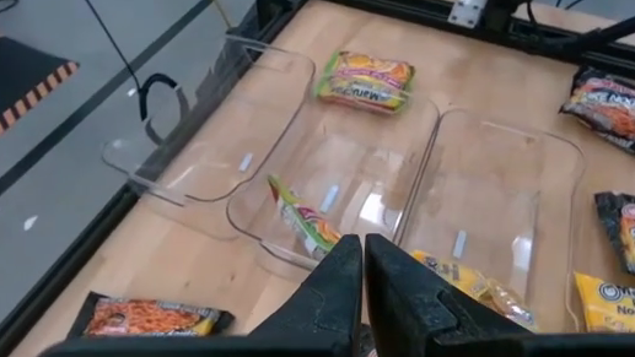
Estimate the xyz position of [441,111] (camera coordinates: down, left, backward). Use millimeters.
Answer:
(-107, -196, -623)

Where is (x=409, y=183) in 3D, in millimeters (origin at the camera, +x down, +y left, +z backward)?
(7, -127, -542)

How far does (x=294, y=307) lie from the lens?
0.064 meters

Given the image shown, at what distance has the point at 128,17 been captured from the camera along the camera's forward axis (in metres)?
2.341

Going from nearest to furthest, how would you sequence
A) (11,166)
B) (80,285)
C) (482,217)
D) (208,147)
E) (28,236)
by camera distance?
(80,285), (482,217), (208,147), (28,236), (11,166)

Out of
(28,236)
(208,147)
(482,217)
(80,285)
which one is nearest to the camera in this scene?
(80,285)

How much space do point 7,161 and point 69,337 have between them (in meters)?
1.677

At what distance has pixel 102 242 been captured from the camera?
1.612 ft

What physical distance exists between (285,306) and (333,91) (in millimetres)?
581

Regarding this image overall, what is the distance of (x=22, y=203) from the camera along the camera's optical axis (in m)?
1.574

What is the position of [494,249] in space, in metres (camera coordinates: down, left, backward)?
(0.088, -0.220, -0.483)

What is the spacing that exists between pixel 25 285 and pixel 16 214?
1.075 feet

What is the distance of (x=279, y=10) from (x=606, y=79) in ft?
1.886

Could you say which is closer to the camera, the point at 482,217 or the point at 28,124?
the point at 482,217

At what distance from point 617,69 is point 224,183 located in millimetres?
683

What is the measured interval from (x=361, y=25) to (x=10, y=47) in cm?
210.6

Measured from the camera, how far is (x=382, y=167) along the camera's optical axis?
0.558 m

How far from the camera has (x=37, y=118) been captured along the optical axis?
185.1cm

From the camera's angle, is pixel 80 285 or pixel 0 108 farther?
pixel 0 108

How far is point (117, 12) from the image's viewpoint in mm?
2374

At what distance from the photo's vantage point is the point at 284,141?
58.6 centimetres

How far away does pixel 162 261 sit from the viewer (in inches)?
18.86

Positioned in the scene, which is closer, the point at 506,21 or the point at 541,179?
the point at 541,179
